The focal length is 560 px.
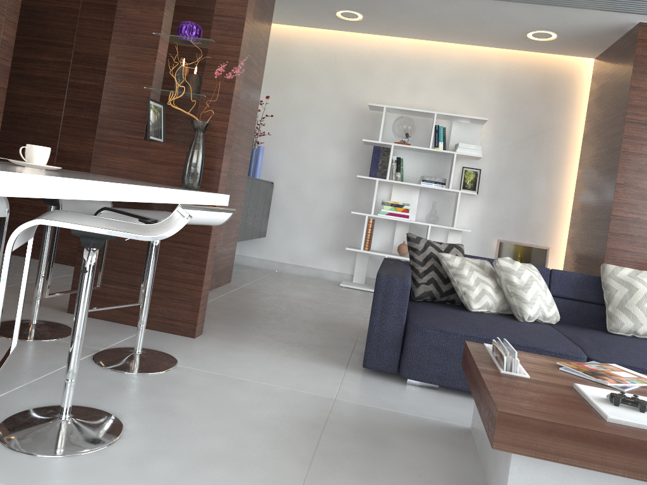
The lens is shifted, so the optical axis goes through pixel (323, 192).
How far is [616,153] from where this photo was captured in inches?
173

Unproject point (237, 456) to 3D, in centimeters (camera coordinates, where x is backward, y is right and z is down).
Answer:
(-170, -26, 80)

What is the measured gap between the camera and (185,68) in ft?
9.80

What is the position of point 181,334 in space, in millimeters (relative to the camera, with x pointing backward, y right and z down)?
(-2893, -735, 735)

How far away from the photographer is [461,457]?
194 cm

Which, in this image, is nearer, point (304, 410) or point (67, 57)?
point (304, 410)

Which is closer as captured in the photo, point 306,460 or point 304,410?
point 306,460

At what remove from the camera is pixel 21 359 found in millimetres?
2218

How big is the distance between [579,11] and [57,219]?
4.14 meters

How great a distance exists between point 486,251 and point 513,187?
682 millimetres

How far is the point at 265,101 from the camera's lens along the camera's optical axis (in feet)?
19.5

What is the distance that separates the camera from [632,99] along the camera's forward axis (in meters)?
4.31

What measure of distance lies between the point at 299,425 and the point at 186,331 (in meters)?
1.10

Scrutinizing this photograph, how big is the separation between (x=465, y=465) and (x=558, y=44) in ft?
14.1

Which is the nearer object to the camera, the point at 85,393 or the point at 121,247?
the point at 85,393

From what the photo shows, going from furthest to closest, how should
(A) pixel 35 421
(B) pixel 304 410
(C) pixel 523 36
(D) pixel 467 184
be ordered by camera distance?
1. (D) pixel 467 184
2. (C) pixel 523 36
3. (B) pixel 304 410
4. (A) pixel 35 421

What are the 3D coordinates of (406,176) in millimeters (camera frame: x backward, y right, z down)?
(-5689, 847, -165)

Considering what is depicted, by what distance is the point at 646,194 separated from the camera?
4.27m

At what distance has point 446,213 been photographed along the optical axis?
562 centimetres

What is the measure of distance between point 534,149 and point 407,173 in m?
1.26

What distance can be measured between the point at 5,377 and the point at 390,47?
4.70 m

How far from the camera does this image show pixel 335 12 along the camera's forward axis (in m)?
5.20

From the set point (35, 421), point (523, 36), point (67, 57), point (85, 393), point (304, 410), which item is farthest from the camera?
point (523, 36)
